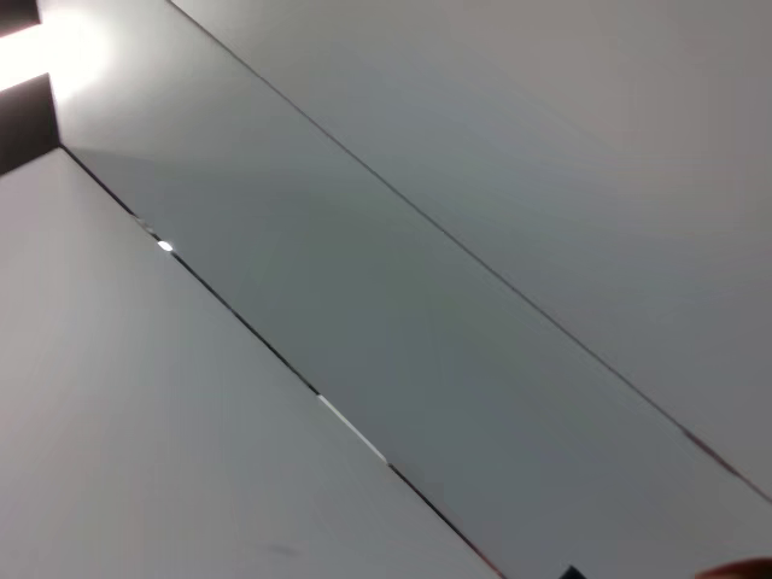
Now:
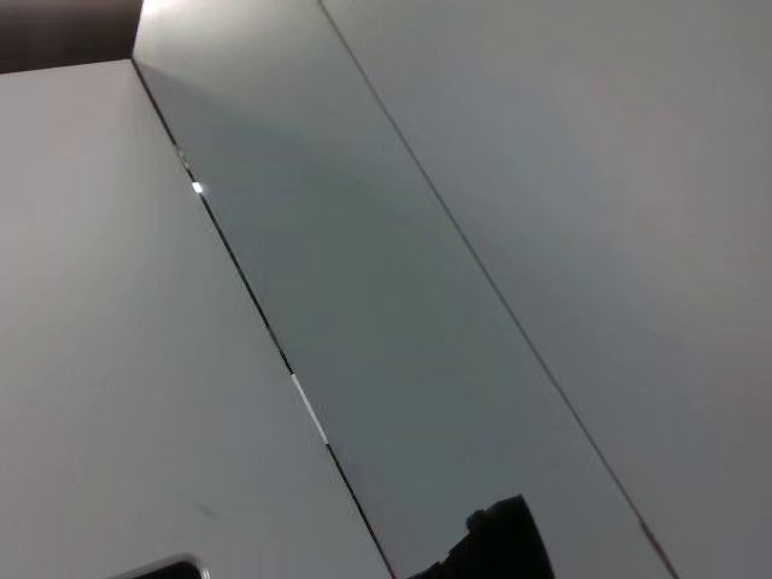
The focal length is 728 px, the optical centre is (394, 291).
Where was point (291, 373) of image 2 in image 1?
[316, 394]
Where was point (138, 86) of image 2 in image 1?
[78, 171]
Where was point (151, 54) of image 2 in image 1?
[78, 136]
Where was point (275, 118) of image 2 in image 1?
[213, 160]
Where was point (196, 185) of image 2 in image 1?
[163, 243]
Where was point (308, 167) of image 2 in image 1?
[259, 195]
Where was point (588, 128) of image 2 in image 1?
[501, 76]
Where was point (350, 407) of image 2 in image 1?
[380, 406]
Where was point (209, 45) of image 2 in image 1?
[127, 110]
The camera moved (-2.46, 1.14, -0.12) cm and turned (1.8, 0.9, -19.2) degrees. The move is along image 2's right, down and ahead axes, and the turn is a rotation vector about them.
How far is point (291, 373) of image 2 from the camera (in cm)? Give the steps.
Match in image 1: (316, 394)
Lens distortion: small
Without the rotation = (316, 394) rotated by (-1.8, -0.9, 19.2) degrees = (271, 384)
Parallax in x = 271 - 291 = -20 px
Pixels from centre = 271 - 394 = -123 px
Depth = (focal length × move right - pixels from centre × move ahead) / parallax = (728 × (-2.46) - (-123) × (-0.12)) / (-20) = (-1790.88 - 14.76) / (-20) = -1805.64 / (-20) = 90.3 cm
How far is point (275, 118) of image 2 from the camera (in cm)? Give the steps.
Match in image 1: (213, 160)
Lens distortion: small
Without the rotation = (213, 160) rotated by (-1.8, -0.9, 19.2) degrees = (252, 129)
Parallax in x = 252 - 275 = -23 px
Pixels from centre = 252 - 394 = -142 px
Depth = (focal length × move right - pixels from centre × move ahead) / parallax = (728 × (-2.46) - (-142) × (-0.12)) / (-23) = (-1790.88 - 17.04) / (-23) = -1807.92 / (-23) = 78.6 cm
